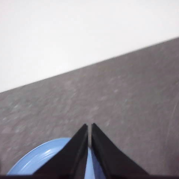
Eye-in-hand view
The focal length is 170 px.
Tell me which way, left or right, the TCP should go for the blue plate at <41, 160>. Left
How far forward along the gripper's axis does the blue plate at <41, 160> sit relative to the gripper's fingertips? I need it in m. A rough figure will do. Around 0.18 meters
